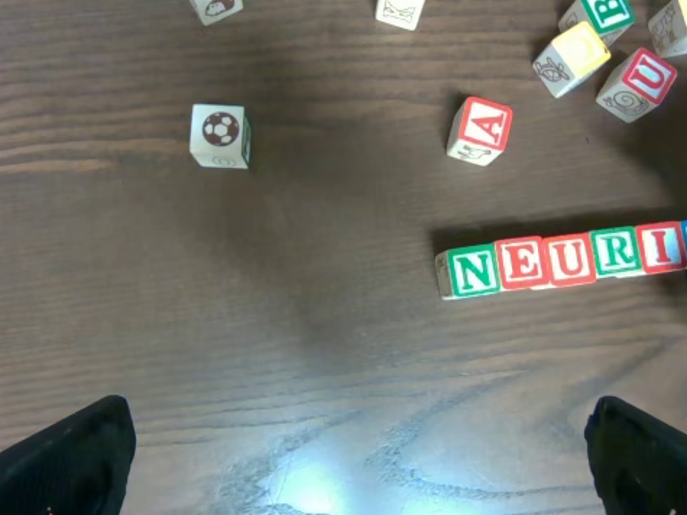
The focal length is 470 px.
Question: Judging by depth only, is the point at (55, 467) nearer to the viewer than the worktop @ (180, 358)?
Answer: Yes.

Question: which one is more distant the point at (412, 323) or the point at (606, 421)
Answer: The farther one is the point at (412, 323).

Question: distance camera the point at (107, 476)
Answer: The depth is 91 mm.

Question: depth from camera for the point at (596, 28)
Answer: 294 mm from the camera.

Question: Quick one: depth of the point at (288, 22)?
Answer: The depth is 319 mm.

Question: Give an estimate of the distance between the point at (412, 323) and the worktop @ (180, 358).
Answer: Roughly 146 mm.

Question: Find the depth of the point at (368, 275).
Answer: Its depth is about 301 mm.

